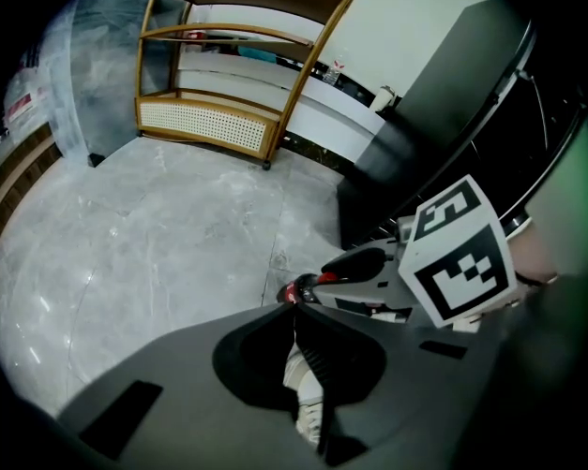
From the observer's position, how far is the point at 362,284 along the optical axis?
0.422ft

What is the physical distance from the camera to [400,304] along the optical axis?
0.288ft

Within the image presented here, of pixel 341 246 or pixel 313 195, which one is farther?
pixel 313 195

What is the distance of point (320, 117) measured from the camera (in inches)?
23.56

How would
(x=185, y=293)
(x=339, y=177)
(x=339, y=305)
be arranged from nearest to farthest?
(x=339, y=305) < (x=185, y=293) < (x=339, y=177)

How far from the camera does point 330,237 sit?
0.491m

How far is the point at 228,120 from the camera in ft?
1.300

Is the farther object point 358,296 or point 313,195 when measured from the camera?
point 313,195

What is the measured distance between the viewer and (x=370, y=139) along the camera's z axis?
64.0cm

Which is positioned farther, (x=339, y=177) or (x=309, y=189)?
(x=339, y=177)

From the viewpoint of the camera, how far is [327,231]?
502 millimetres

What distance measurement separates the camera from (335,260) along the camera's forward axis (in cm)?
20.8

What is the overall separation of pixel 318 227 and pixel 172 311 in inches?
18.34

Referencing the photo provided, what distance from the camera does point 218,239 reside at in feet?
1.082

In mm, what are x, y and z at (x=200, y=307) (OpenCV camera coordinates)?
(-187, 146, 236)

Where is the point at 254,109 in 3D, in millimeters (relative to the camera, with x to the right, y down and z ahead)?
(-203, -650, 572)

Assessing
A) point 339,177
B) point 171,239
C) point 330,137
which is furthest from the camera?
point 339,177

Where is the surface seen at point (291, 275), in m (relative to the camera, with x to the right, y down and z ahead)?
(-0.007, 0.105, 0.356)

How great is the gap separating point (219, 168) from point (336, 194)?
0.535m

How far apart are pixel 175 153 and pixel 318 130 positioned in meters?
0.692

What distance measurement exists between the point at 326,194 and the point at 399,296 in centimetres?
60.6

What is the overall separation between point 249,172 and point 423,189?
1.824 ft

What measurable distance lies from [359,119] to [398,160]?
46.5 cm
